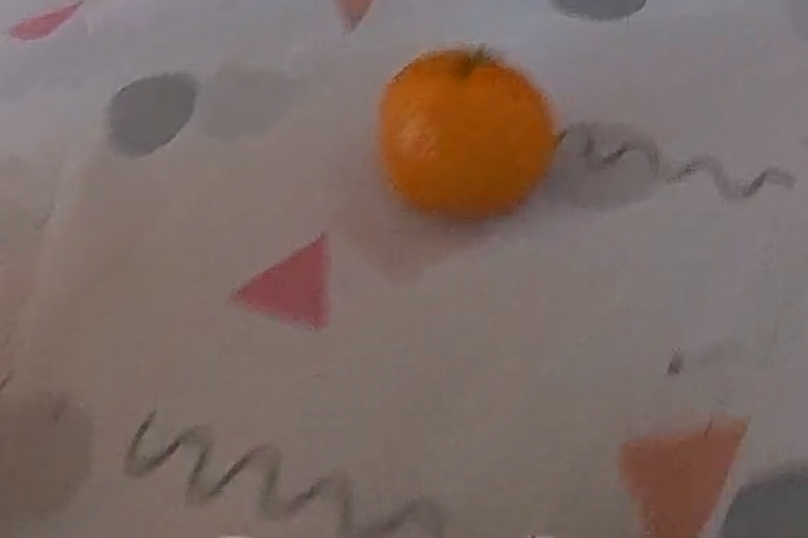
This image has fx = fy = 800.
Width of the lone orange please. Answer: Somewhere near 0.041 metres.
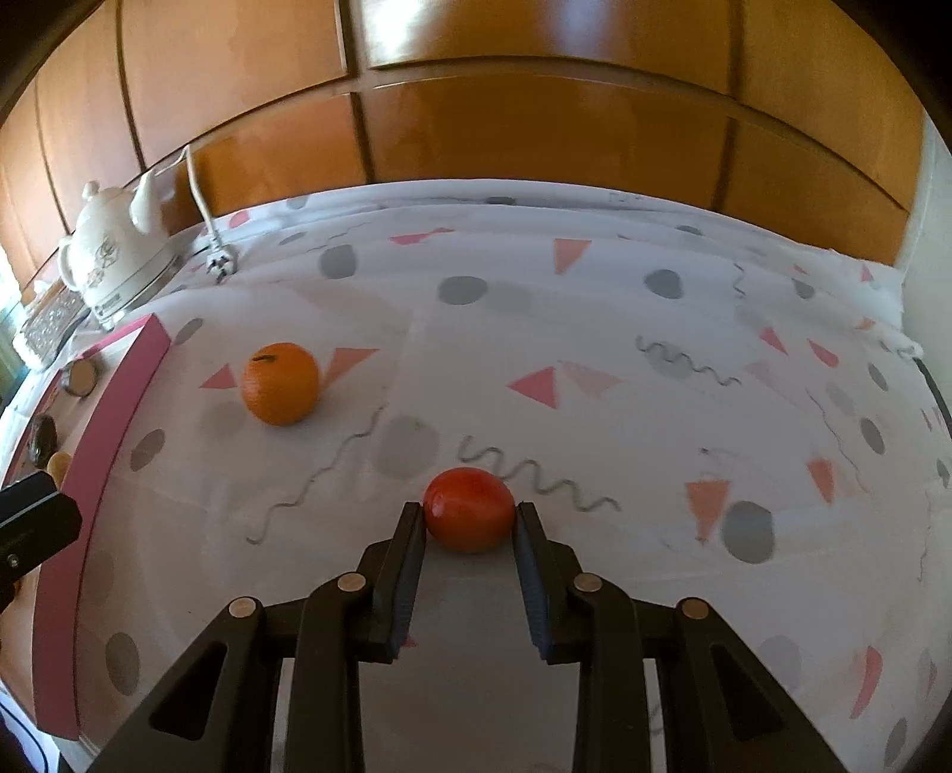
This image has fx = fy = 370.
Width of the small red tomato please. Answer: Somewhere near 0.029 metres.
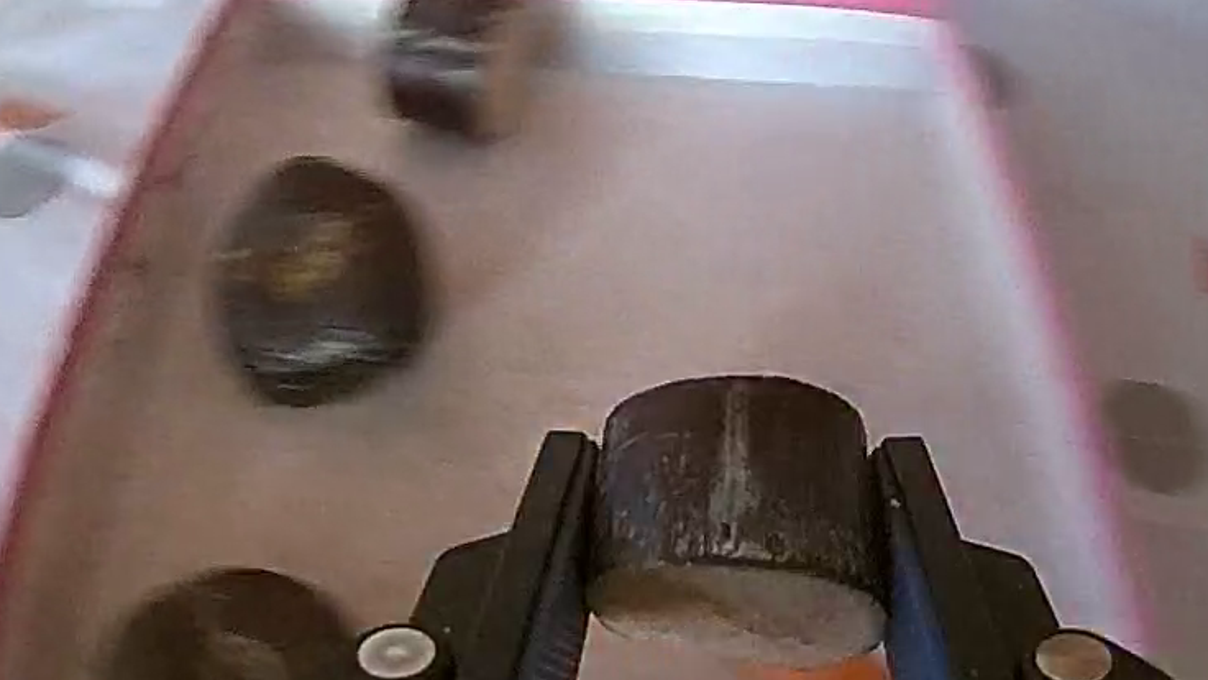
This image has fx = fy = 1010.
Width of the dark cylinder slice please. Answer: Somewhere near 0.030 metres.
